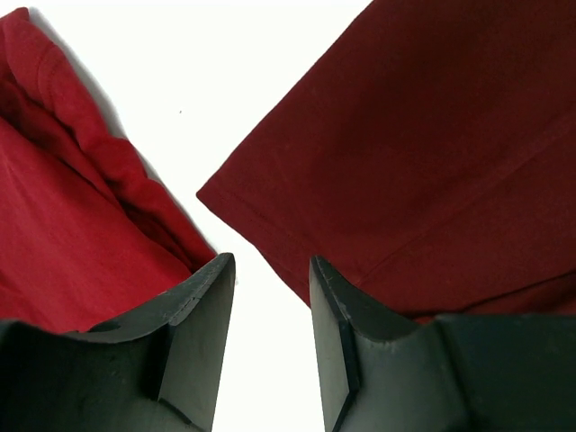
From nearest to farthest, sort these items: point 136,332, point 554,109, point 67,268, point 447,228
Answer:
point 136,332
point 554,109
point 447,228
point 67,268

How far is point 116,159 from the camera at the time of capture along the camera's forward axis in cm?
23.0

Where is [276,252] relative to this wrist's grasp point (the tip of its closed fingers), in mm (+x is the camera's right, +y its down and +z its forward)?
(0, 4, 84)

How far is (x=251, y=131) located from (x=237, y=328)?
169mm

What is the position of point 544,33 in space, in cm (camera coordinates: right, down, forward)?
(11.1, -8.0, 14.8)

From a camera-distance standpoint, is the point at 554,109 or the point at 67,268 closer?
the point at 554,109

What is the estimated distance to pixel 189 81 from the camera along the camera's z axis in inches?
8.12

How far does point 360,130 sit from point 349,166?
0.021 m

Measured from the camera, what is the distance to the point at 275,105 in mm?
193

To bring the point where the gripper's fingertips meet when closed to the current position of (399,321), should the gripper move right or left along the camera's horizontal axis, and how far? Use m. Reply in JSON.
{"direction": "right", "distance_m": 0.031}

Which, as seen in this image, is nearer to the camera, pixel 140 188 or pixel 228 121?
pixel 228 121

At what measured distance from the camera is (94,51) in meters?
0.214

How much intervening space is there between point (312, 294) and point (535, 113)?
0.138 meters

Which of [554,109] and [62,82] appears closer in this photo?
[554,109]

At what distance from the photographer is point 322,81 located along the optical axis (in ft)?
0.599

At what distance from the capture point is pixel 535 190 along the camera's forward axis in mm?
179

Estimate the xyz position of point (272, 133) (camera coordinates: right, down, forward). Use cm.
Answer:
(-0.7, -5.0, 20.1)

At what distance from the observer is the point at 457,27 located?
0.511 ft

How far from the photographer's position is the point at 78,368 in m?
0.043

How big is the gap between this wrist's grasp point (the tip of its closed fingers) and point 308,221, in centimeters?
7.5

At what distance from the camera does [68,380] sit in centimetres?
4.2

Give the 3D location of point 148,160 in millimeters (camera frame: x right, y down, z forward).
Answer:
(-93, -42, 240)

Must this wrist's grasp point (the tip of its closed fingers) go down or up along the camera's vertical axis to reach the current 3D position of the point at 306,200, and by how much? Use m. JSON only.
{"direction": "up", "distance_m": 0.030}

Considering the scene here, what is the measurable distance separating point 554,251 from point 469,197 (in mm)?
56

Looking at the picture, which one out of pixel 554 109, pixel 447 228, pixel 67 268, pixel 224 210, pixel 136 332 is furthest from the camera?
pixel 67 268

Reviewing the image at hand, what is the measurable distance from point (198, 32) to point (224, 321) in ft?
0.512

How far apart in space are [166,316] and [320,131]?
0.142 m
